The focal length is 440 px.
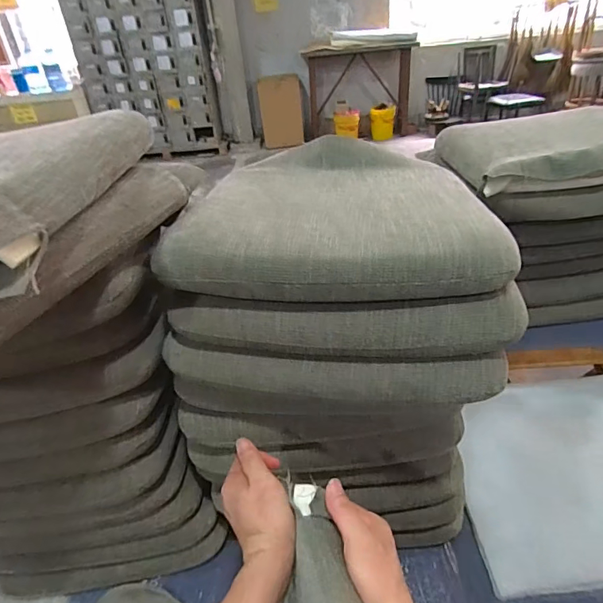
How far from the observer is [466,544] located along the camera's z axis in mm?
798

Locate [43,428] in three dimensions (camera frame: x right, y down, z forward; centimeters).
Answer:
(-34.3, 16.9, 58.0)

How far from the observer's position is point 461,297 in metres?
0.484

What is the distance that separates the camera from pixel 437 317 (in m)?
0.479

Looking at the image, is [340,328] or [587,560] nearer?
[340,328]

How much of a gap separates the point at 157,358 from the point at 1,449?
0.255 metres

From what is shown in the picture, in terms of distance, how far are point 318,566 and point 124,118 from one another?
57.6 cm

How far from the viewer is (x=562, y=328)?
111.2 cm

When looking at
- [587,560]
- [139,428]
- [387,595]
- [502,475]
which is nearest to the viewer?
[387,595]

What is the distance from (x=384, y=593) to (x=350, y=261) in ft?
1.011

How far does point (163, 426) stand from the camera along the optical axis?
0.687 metres

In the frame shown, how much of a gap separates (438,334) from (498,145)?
67.0cm

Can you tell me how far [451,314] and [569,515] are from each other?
2.011ft

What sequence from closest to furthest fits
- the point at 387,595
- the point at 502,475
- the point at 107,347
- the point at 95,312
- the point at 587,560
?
the point at 387,595 → the point at 95,312 → the point at 107,347 → the point at 587,560 → the point at 502,475

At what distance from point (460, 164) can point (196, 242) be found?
71.6 centimetres

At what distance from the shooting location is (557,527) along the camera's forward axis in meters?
0.799

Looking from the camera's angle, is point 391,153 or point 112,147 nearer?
point 112,147

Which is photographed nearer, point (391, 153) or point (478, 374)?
point (478, 374)

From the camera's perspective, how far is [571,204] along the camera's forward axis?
2.900 ft

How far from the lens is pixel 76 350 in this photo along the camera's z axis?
536 millimetres

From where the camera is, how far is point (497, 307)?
1.594 feet

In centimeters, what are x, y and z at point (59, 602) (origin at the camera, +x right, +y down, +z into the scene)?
(-44.7, 55.5, 80.6)

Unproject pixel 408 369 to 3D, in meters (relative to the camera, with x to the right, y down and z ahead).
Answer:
(0.124, 0.079, 0.505)
